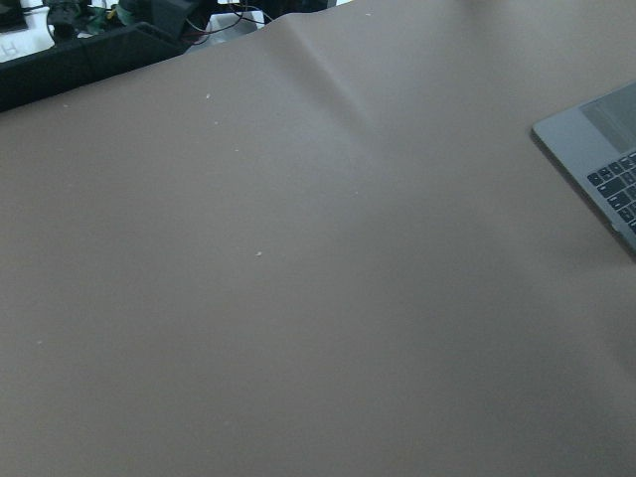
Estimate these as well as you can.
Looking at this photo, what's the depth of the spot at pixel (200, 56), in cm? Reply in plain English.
The distance between the lens and the spot at pixel (200, 56) is 59.2 centimetres.
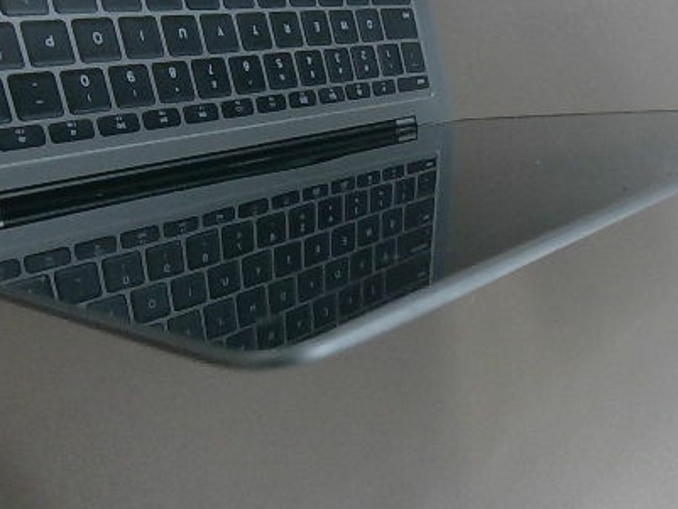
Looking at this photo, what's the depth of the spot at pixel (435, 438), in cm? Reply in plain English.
The distance between the lens and the spot at pixel (435, 438) is 43.0 centimetres.
